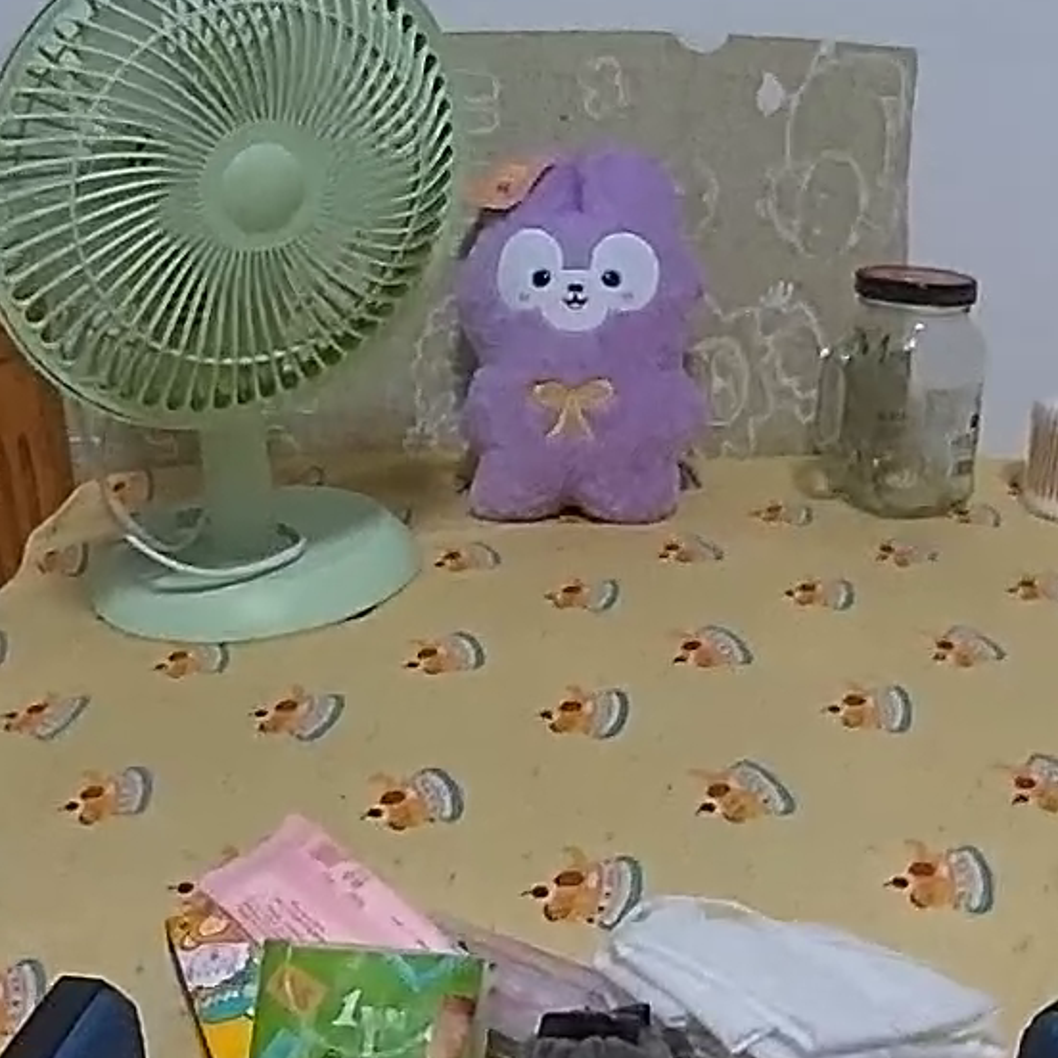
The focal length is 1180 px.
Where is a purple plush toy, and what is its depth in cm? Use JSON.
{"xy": [579, 363], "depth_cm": 63.0}
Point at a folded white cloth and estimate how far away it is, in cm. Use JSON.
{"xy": [798, 1016], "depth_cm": 25.3}
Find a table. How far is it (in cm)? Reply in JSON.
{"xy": [752, 710], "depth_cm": 47.4}
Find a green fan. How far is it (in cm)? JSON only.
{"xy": [227, 284], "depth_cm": 42.9}
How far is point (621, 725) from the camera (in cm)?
46.5
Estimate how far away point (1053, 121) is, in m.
0.676
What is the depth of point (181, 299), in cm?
42.2
